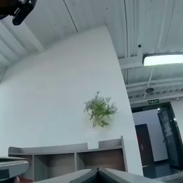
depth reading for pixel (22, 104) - 1.05m.
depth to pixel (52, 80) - 1.08m.
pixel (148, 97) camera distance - 2.93m.
